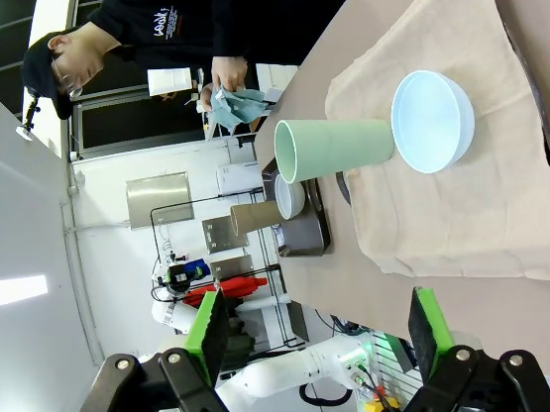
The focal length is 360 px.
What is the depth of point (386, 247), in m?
0.552
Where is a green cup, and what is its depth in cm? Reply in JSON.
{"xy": [312, 149], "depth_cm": 44.9}
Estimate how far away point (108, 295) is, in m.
4.018
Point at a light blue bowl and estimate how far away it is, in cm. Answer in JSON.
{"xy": [431, 111], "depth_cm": 36.4}
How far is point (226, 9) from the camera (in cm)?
71.7
